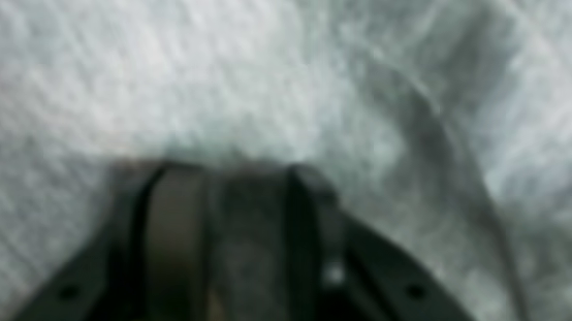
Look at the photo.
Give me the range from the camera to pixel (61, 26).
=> 115 mm.
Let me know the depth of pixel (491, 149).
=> 117 mm.
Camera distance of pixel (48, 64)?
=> 110 mm.
